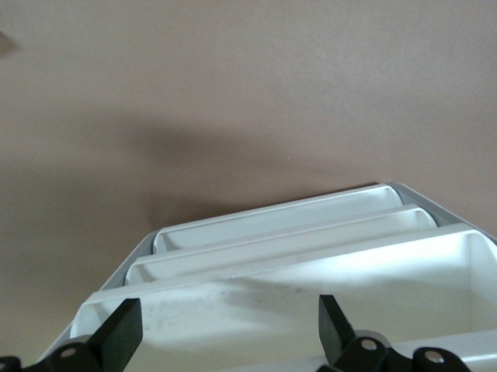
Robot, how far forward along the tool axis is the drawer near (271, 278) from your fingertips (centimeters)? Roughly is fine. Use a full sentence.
For the fingertips to be even with the drawer near (271, 278), the arm must advance 2 centimeters.

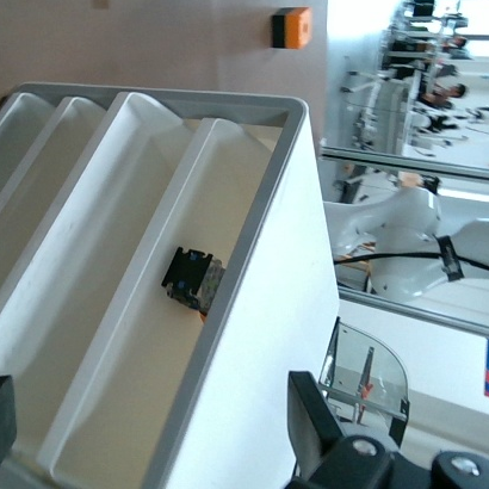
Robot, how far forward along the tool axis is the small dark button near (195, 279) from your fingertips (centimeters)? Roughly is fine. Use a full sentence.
For the fingertips to be even with the small dark button near (195, 279), the arm must advance 15 centimeters.

